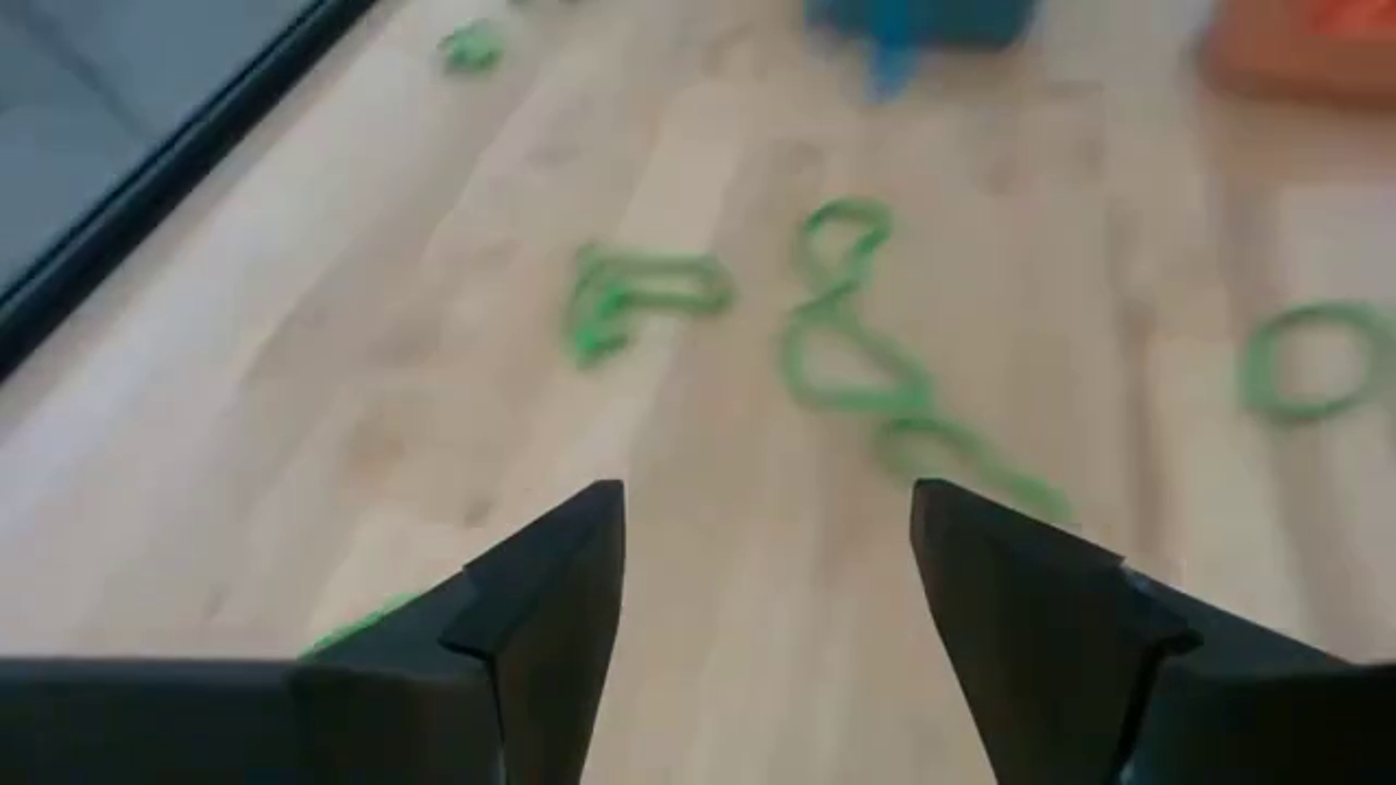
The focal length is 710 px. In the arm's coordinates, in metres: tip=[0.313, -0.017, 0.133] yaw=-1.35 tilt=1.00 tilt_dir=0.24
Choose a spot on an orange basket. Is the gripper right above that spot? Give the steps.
Orange basket: pixel (1296, 46)
Going straight down, the gripper lands at: (752, 731)
Offset right in the picture ≈ 0.288 m
Offset up in the picture ≈ 0.309 m
Picture right, in the arm's axes = (cos(yaw), sin(yaw)) = (cos(-1.35), sin(-1.35)) = (0.219, -0.976)
Picture up, in the arm's axes = (-sin(yaw), cos(yaw)) = (0.976, 0.219)
Move = offset right · picture right + offset up · picture up = 0.288 · (0.219, -0.976) + 0.309 · (0.976, 0.219) = (0.365, -0.213) m
New position = tip + move = (0.313, -0.017) + (0.365, -0.213) = (0.678, -0.230) m
Length of the move = √(0.365² + (-0.213)²) = 0.423 m
Lined up (within 0.02 m)? 0.423 ≥ 0.02, so no
